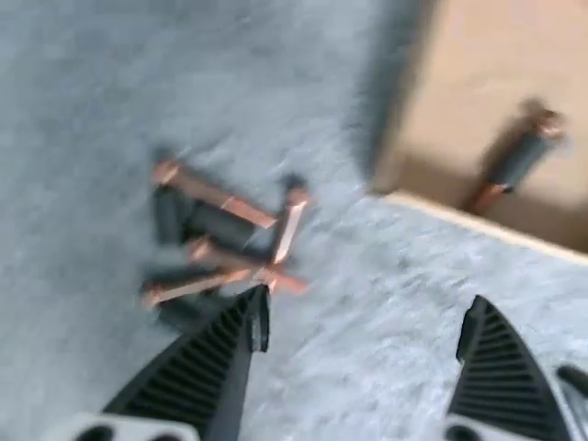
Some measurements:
what depth is pixel x=288, y=20 at
a: 9.3 inches b: 87.1 inches c: 19.7 inches d: 41.4 inches
=> a
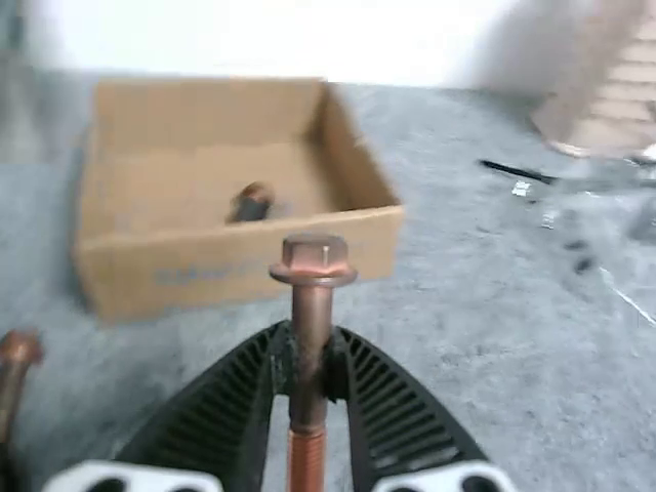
what depth is the copper bolt @ x=310, y=271 at
a: 4.4 inches b: 2.1 inches c: 1.0 inches
=> a
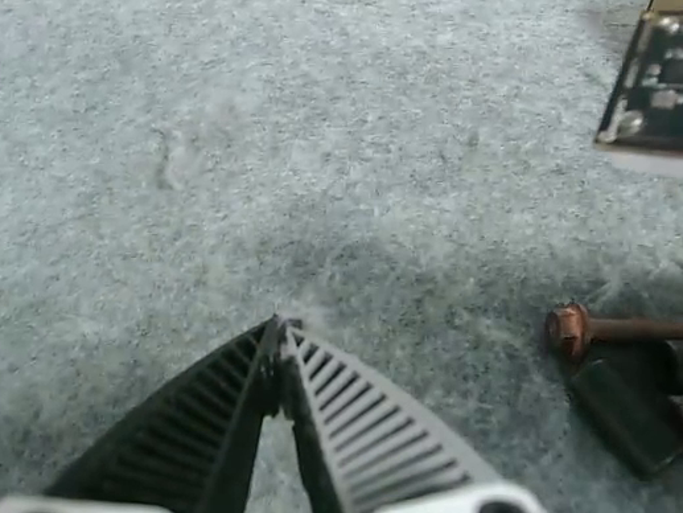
what depth is pixel x=252, y=302 at
a: 5.9 inches b: 9.0 inches c: 13.8 inches d: 3.9 inches
=> b
